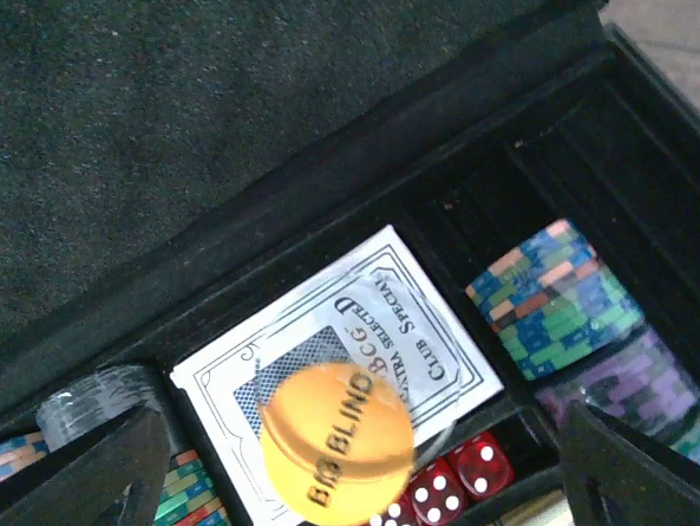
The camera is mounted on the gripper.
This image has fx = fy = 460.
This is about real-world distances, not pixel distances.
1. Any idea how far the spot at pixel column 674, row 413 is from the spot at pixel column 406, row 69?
~12.7 cm
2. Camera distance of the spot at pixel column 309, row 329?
~15.1 cm
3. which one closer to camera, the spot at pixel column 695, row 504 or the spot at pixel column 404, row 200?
The spot at pixel column 695, row 504
